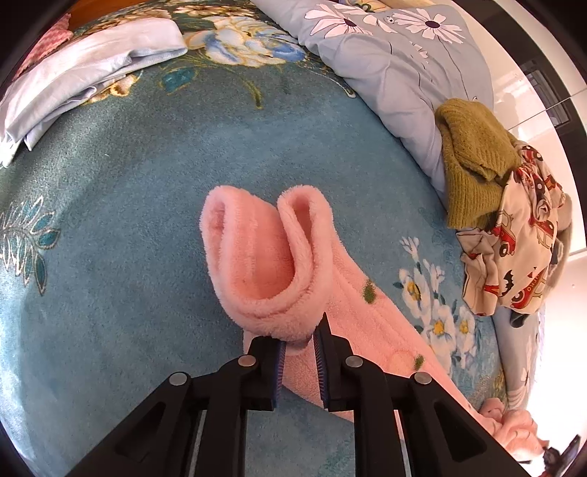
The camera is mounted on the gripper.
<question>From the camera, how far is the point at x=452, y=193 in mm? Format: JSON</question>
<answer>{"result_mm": 221}</answer>
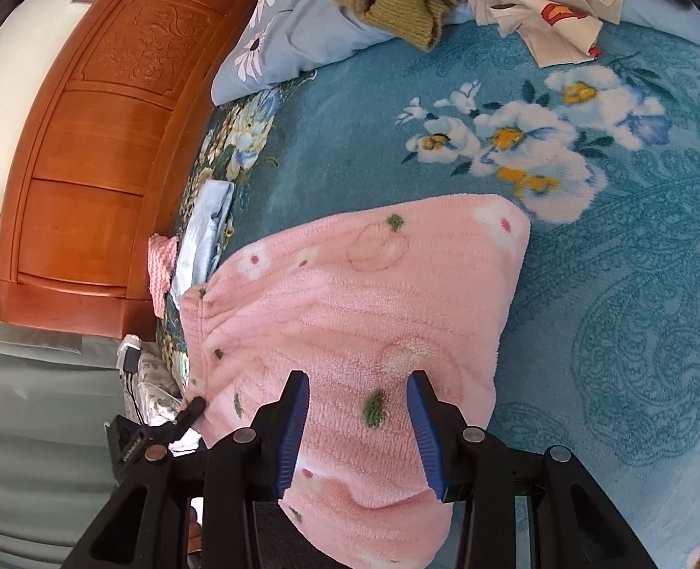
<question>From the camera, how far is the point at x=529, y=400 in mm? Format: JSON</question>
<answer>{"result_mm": 150}</answer>
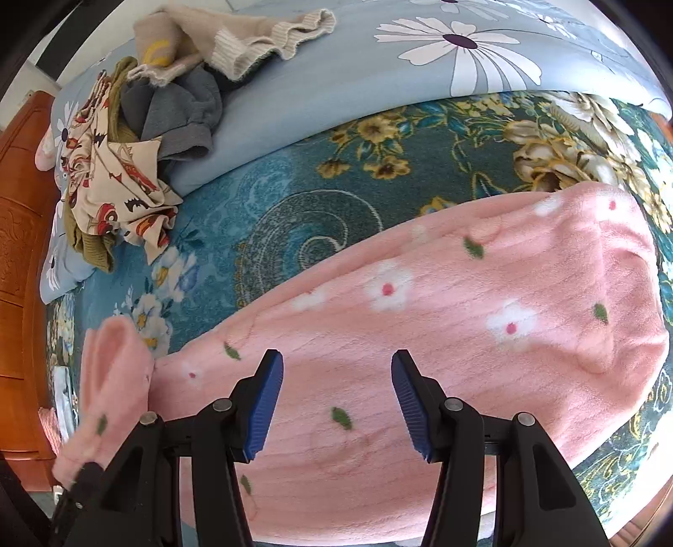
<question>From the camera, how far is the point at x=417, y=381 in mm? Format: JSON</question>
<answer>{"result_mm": 88}</answer>
